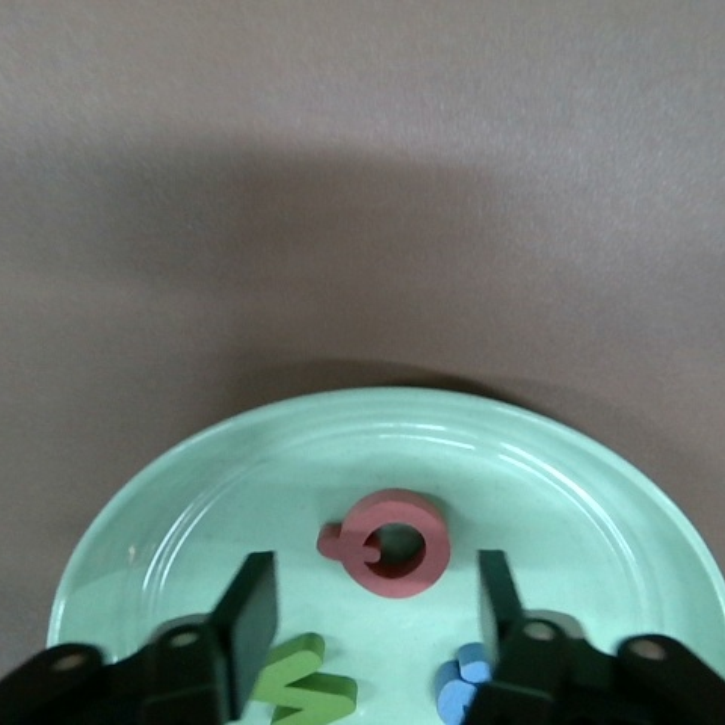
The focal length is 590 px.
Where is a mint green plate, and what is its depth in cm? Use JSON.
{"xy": [603, 552], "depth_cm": 17.6}
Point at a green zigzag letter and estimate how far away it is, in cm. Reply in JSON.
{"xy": [308, 698], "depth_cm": 18.8}
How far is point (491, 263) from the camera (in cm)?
15.7
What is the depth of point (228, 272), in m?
0.159
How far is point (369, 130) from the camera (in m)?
0.148
